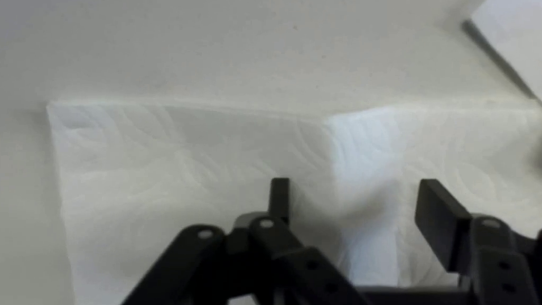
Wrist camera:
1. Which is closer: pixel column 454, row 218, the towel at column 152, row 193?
Pixel column 454, row 218
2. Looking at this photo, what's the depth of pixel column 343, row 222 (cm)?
18.5 centimeters
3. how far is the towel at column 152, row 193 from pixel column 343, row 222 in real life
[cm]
9.2 centimeters
